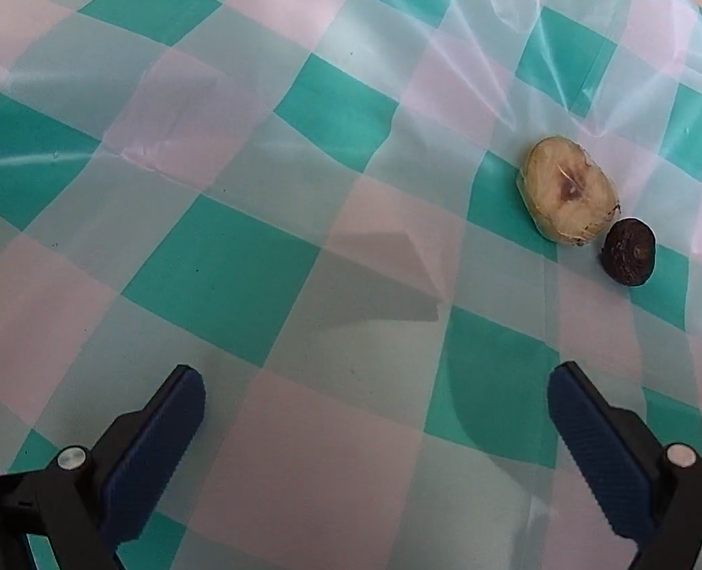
depth from camera for the small dark round fruit located at x=629, y=251 -> 202 mm
Estimate the extra distance from the camera to the halved yellow fruit located at x=569, y=200 compared with the green-and-white checked tablecloth located at x=175, y=110. -> 44 mm
which one is more distant the point at x=405, y=268 or the point at x=141, y=443 -> the point at x=405, y=268
what is distance between the point at x=207, y=564 and the green-and-white checked tablecloth located at x=175, y=110 -> 170 mm
Does the point at x=342, y=263 lie beyond 400 mm of the camera? Answer yes or no. -> no
Say the depth of the point at x=491, y=75. -> 222 mm
